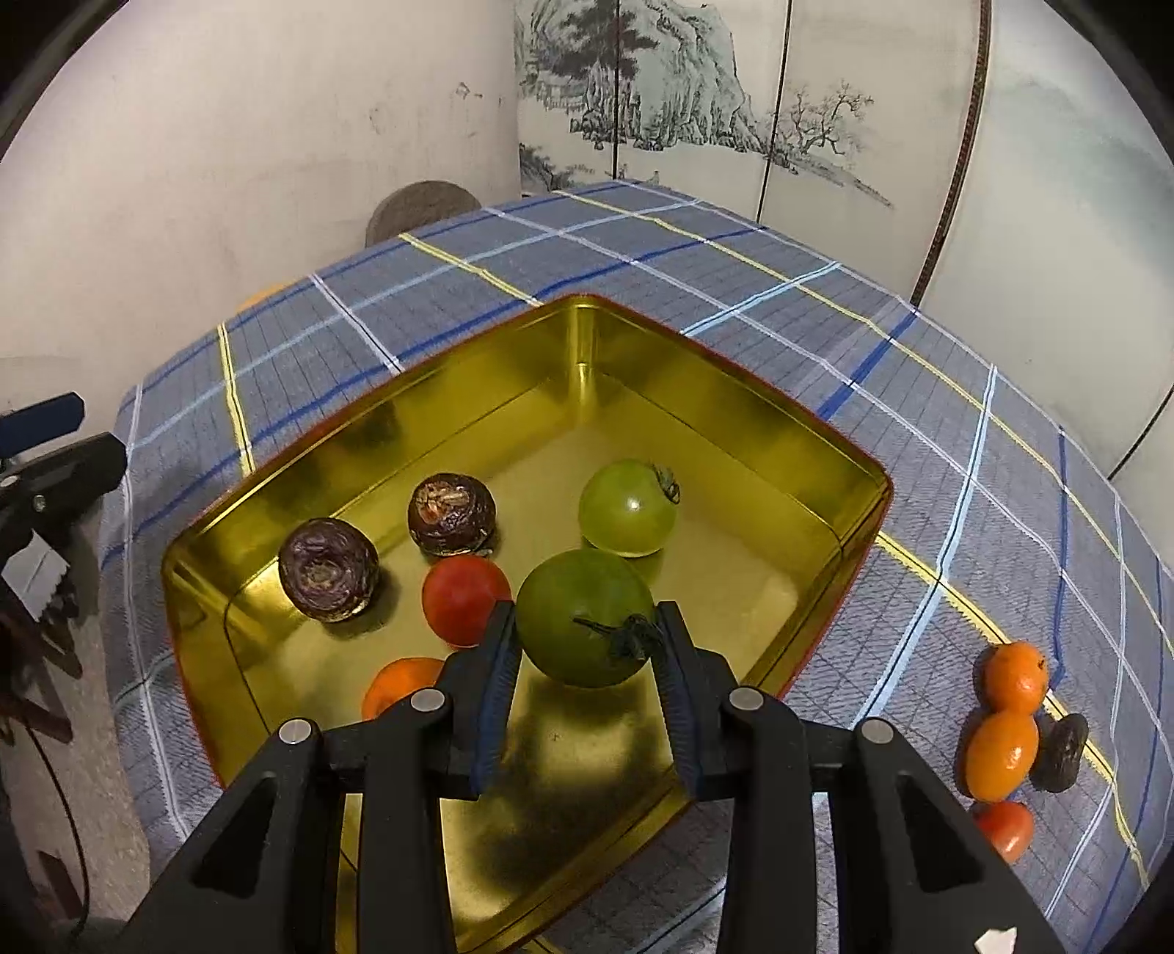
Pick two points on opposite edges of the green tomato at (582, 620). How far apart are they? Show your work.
Real size ≈ 3.3 cm
Edges: (569, 684), (597, 550)
Size in the image = √((597 - 569)² + (684 - 550)²) = 137 px
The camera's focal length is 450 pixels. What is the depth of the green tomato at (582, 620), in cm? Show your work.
Distance = focal length × real size / size in the image = 450 × 3.3 / 137 = 10.8 cm
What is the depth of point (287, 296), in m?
0.34
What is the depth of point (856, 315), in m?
0.31
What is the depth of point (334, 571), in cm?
14.4
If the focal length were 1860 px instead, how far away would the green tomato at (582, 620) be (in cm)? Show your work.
Distance = focal length × real size / size in the image = 1860 × 3.3 / 137 = 44.8 cm
